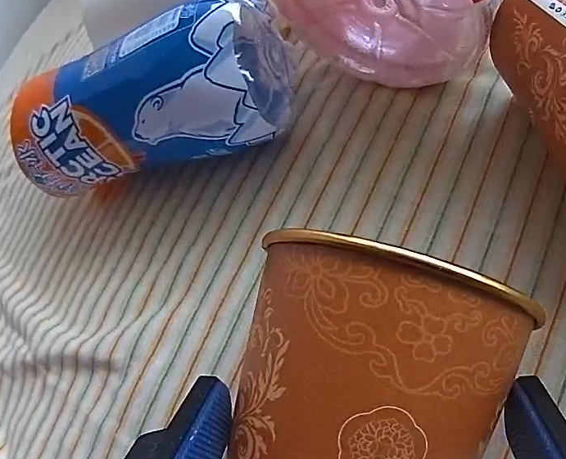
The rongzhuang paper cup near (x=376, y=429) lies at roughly 9 centimeters from the camera.
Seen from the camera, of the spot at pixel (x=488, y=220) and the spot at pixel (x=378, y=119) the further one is the spot at pixel (x=378, y=119).
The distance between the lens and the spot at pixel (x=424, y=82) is 18 centimeters.
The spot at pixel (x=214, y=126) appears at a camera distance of 18 centimeters.
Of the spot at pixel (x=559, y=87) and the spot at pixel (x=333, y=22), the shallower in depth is the spot at pixel (x=559, y=87).
